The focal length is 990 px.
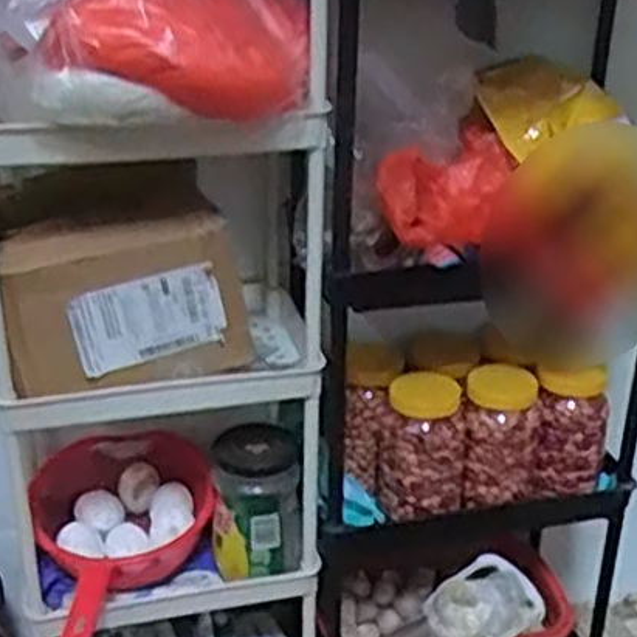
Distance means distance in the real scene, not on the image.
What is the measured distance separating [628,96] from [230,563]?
2.103 ft

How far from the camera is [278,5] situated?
0.770m

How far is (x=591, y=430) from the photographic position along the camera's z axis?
100.2 cm

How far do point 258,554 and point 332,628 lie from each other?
0.566ft

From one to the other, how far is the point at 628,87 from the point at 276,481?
0.537 meters

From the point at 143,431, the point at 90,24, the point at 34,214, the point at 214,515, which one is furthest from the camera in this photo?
the point at 143,431

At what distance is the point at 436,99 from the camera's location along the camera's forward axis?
837 millimetres

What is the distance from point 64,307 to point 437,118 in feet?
1.166

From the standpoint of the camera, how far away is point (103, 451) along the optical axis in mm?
1056

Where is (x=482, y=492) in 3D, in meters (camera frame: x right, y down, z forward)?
(0.165, 0.175, 0.993)

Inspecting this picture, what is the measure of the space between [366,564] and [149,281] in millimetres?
509

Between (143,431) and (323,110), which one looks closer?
(323,110)

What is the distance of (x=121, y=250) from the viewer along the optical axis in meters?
0.805

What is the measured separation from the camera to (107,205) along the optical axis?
849 millimetres

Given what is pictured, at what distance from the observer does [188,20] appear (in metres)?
0.691

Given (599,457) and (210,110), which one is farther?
(599,457)

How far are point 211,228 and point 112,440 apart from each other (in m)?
0.344

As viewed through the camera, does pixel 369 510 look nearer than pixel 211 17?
No

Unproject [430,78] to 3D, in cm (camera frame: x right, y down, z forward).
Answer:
(9.3, -19.9, 82.0)

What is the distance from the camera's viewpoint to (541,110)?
921mm

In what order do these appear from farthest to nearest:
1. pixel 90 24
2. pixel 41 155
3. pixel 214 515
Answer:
pixel 214 515, pixel 41 155, pixel 90 24

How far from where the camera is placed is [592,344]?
3.138ft

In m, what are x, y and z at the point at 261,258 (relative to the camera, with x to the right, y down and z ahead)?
(-0.058, -0.061, 0.993)
